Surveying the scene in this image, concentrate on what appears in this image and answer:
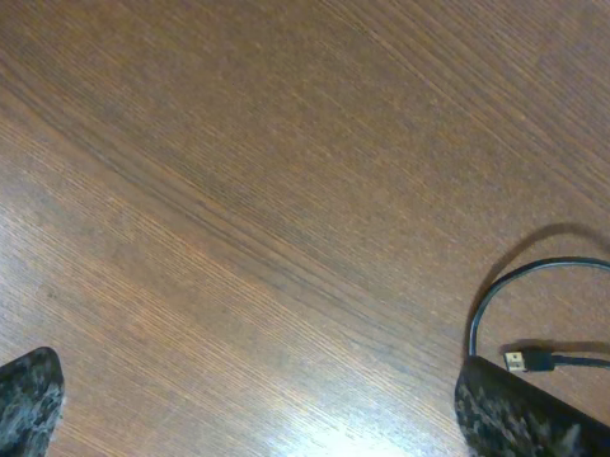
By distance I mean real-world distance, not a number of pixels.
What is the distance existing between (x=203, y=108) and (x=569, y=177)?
256mm

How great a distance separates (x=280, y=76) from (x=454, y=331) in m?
0.216

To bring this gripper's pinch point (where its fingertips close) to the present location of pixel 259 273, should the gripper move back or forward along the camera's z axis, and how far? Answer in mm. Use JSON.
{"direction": "forward", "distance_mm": 188}

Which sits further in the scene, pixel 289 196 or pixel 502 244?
pixel 502 244

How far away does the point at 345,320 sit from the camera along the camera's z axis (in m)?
0.295

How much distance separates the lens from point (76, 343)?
0.273 metres

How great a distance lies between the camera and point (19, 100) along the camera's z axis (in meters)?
0.249

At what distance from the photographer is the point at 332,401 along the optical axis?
0.990 ft

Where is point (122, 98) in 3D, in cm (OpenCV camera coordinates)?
(-11.8, -8.4, 25.7)

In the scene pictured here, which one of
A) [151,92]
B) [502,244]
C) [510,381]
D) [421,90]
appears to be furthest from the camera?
[502,244]

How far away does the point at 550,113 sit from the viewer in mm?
295

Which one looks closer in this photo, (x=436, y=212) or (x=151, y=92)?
(x=151, y=92)

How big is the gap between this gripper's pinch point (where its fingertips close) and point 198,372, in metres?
0.214

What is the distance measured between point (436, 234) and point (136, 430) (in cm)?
25.6

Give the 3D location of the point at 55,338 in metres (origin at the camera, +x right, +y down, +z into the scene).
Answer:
(-0.174, 0.076, 0.271)

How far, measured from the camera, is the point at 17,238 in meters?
0.259

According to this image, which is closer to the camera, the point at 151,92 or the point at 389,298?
the point at 151,92

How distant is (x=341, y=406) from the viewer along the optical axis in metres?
0.303

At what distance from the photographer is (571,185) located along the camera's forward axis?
304mm

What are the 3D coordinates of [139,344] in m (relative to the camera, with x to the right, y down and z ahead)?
(-0.116, 0.081, 0.279)

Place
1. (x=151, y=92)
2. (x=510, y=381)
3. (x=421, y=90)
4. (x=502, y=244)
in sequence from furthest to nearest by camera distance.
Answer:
(x=502, y=244)
(x=421, y=90)
(x=151, y=92)
(x=510, y=381)

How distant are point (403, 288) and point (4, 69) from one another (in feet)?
0.992

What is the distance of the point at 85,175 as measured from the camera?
0.853ft

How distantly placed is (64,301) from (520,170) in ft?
1.073

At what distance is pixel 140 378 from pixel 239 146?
177mm

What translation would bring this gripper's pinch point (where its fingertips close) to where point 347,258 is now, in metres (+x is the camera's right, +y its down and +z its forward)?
(0.038, -0.013, 0.195)

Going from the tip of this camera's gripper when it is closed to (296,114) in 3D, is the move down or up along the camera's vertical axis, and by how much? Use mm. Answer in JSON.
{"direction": "up", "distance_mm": 109}
